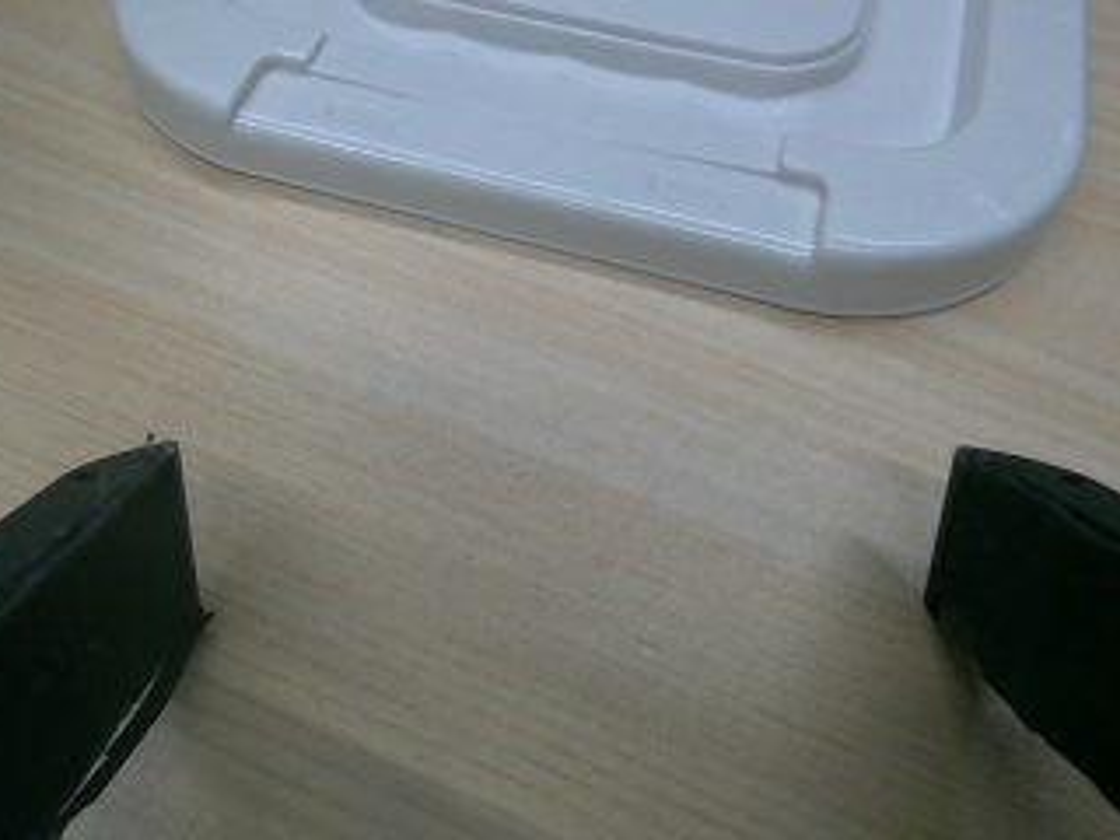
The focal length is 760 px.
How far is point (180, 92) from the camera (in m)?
0.12
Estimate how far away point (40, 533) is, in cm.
6.1
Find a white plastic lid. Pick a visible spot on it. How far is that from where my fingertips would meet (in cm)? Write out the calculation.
Where the fingertips would meet: pixel (552, 463), depth: about 11.2 cm
White plastic lid: pixel (799, 152), depth: about 11.6 cm
Forward = object depth - fingertip depth = 11.6 - 11.2 = 0.4 cm
Right of the fingertips: about 3.8 cm
Down from the fingertips: about -4.7 cm
Straight-line distance = sqrt(forward^2 + right^2 + down^2) = sqrt(0.4^2 + 3.8^2 + (-4.7)^2) = 6.1 cm
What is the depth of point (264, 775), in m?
0.09
